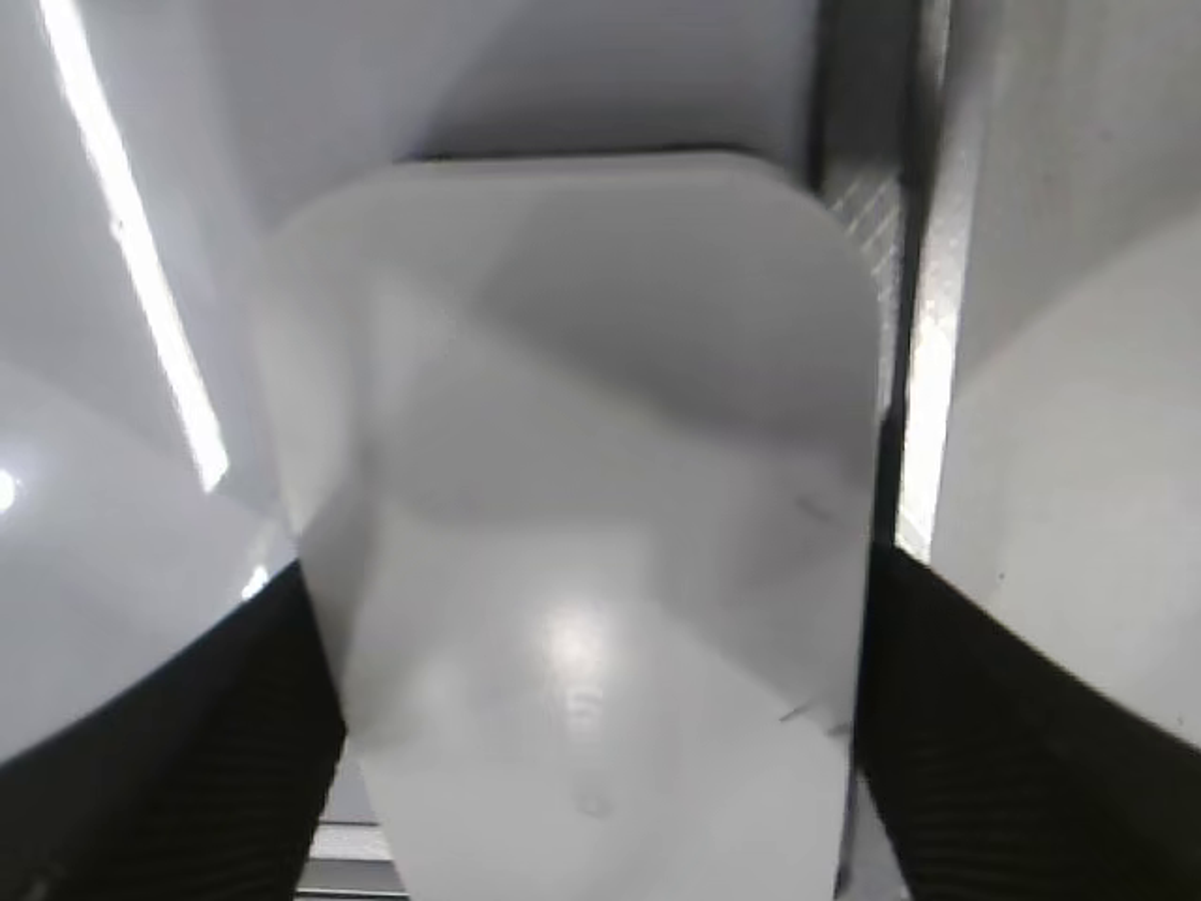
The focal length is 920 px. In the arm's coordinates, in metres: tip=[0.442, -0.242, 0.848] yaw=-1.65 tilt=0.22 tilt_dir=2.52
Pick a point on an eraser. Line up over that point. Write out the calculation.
Eraser: pixel (584, 528)
Spot straight below the gripper: (595, 609)
Offset right in the picture ≈ -0.001 m
Offset up in the picture ≈ 0.025 m
Picture right, in the arm's axes = (cos(yaw), sin(yaw)) = (cos(-1.65), sin(-1.65)) = (-0.079, -0.997)
Picture up, in the arm's axes = (-sin(yaw), cos(yaw)) = (0.997, -0.079)
Move = offset right × picture right + offset up × picture up = -0.001 × (-0.079, -0.997) + 0.025 × (0.997, -0.079) = (0.025, -0.001) m
New position = tip + move = (0.442, -0.242) + (0.025, -0.001) = (0.467, -0.243) m
Distance to move = √(0.025² + (-0.001)²) = 0.025 m
Already lined up (within 0.02 m)? 0.025 ≥ 0.02, so no
